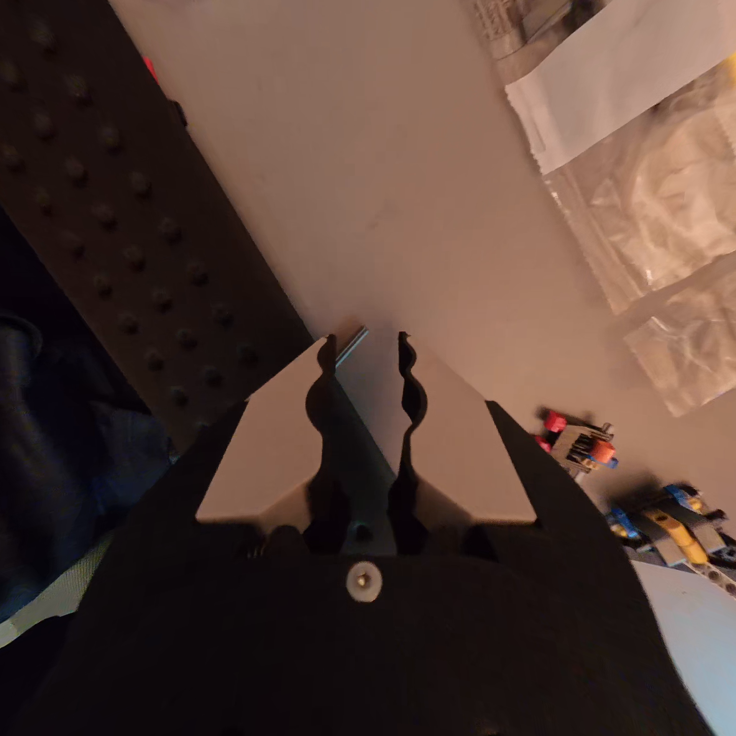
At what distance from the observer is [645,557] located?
172 millimetres

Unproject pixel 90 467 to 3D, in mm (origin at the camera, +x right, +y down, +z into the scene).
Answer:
(-256, 91, 284)

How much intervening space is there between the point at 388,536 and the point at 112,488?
0.32 m

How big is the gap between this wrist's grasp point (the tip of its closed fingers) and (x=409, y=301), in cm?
3.0

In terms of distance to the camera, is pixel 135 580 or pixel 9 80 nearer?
pixel 135 580

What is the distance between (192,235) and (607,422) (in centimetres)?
22.0

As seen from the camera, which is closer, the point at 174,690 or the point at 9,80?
the point at 174,690

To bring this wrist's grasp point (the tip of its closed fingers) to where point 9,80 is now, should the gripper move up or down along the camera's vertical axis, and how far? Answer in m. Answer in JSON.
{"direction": "up", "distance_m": 0.110}

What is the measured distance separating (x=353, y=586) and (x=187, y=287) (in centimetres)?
14.6

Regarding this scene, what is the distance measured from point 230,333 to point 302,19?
5.68 inches

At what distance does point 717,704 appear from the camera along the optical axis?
0.634ft

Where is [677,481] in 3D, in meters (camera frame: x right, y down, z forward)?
(0.167, 0.061, 0.166)

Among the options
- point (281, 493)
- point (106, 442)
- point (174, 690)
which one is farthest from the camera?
point (106, 442)

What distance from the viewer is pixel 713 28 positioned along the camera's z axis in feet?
0.35

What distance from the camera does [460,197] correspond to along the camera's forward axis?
0.484 ft

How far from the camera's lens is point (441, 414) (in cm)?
8.9

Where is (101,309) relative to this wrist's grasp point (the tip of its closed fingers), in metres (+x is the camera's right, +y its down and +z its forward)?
(-0.134, -0.014, 0.002)

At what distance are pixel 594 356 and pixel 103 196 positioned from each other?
24.7 centimetres

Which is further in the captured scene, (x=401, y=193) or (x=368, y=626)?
(x=401, y=193)

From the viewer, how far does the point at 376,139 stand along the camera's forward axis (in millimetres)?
146

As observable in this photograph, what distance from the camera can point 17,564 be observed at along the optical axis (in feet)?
0.81

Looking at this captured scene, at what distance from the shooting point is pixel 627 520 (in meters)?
0.16

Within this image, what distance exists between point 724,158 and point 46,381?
41.7 centimetres

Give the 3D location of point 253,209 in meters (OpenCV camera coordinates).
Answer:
(-0.058, -0.081, 0.157)

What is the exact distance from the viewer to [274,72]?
143 millimetres

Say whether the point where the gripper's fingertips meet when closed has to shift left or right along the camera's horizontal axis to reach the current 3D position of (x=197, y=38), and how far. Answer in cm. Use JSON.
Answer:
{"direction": "left", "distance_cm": 7.9}

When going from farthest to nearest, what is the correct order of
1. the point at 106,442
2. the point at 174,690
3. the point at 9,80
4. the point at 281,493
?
the point at 106,442 > the point at 9,80 > the point at 281,493 > the point at 174,690
